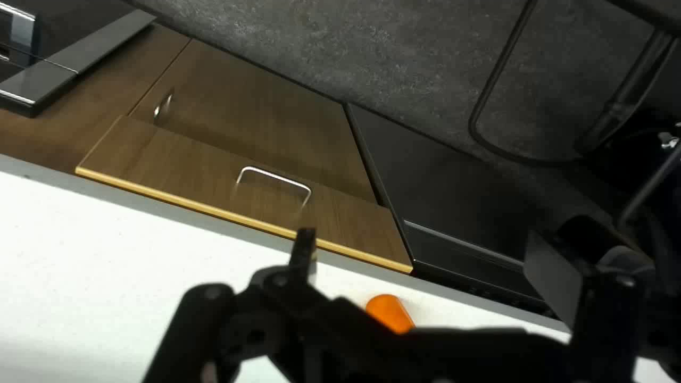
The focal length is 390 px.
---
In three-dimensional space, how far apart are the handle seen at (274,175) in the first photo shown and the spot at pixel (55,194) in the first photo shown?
Roughly 0.254 metres
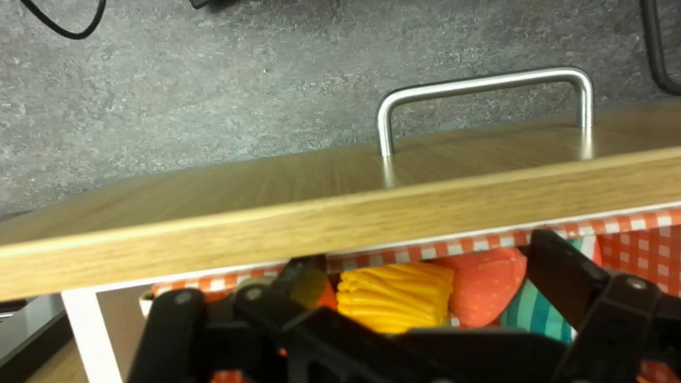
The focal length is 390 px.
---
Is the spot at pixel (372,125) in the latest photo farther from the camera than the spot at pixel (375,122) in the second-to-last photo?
No
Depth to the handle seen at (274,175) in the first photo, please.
Roughly 0.559 metres
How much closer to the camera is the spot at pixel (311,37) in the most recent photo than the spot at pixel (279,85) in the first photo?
0.170 metres
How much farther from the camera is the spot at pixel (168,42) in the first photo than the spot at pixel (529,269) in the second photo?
0.787 metres
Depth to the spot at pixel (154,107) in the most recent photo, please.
Roughly 0.914 metres
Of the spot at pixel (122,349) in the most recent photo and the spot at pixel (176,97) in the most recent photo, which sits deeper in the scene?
The spot at pixel (176,97) in the most recent photo
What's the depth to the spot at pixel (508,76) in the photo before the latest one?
Roughly 1.334 metres
